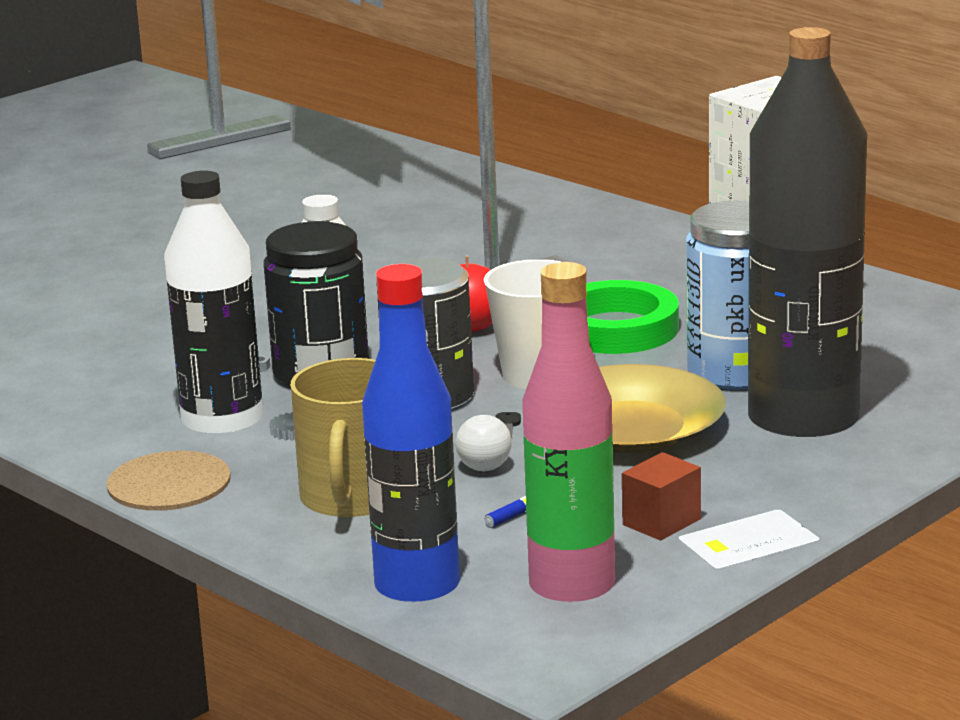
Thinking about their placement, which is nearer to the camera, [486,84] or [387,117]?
[486,84]

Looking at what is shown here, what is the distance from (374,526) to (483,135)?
1.832 ft

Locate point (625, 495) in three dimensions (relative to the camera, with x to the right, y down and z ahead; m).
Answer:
(0.105, 0.098, 1.661)

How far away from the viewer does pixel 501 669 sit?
1497 mm

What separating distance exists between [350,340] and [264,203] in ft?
1.56

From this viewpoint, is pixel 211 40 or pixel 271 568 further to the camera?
pixel 211 40

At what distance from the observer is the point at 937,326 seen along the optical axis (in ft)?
6.50

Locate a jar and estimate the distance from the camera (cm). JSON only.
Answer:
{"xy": [314, 296], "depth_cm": 187.1}

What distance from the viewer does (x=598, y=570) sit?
1.57 meters

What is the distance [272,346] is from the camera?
6.286 ft

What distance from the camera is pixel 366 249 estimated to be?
7.246 ft

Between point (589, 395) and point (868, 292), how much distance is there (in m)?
0.61

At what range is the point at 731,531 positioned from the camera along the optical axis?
65.17 inches

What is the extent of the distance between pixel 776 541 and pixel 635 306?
0.44 meters

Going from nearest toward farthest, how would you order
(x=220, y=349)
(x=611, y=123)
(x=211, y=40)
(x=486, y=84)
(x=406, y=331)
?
(x=406, y=331) → (x=220, y=349) → (x=486, y=84) → (x=211, y=40) → (x=611, y=123)

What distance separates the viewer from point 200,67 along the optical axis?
6.16m

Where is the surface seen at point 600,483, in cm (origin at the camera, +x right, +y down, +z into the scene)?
(8.1, 8.3, 154.7)

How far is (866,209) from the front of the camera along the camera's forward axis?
16.274 feet
